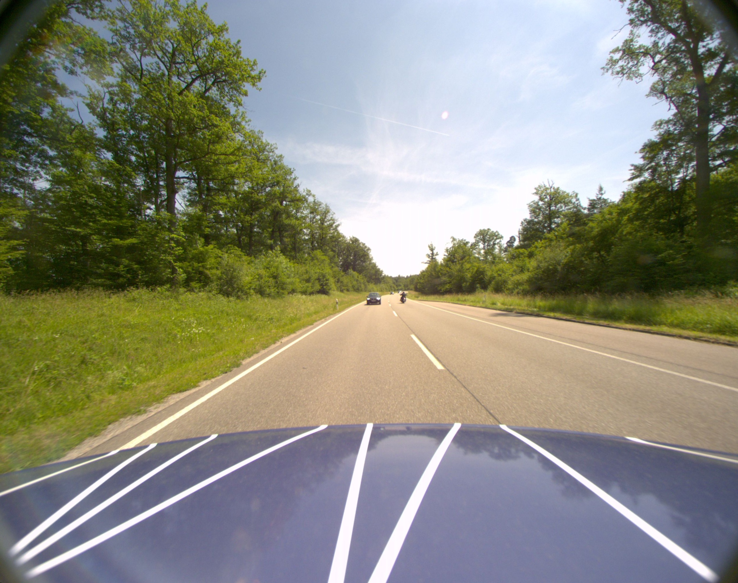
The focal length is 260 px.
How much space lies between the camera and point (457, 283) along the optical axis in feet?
154

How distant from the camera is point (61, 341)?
22.9 feet

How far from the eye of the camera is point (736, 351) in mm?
6046

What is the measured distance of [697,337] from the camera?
24.5 feet

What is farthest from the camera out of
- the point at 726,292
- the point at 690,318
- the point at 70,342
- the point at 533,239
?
the point at 533,239

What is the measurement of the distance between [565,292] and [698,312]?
1253 cm

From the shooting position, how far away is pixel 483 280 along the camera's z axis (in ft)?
132

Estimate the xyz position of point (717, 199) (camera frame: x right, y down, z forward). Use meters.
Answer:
(25.37, -6.94, 18.92)

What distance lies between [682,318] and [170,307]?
71.1 feet

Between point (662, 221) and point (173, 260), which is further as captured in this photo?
point (662, 221)

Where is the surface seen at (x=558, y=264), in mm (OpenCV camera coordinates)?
(16522, -2653, 22808)

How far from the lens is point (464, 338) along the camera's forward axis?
8.95m

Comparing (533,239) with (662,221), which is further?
(533,239)

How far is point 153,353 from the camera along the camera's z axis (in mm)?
7839

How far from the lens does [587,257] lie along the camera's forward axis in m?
20.0

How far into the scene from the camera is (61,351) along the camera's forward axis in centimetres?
646

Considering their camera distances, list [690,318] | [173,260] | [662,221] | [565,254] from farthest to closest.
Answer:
[662,221] > [565,254] > [173,260] > [690,318]

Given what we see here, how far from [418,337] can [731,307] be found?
1141 centimetres

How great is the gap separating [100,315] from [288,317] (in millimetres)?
8065

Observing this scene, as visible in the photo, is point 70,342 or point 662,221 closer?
point 70,342

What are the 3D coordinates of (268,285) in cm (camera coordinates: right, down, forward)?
(-957, -79, 2443)

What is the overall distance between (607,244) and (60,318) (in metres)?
29.6

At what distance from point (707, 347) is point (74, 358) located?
616 inches
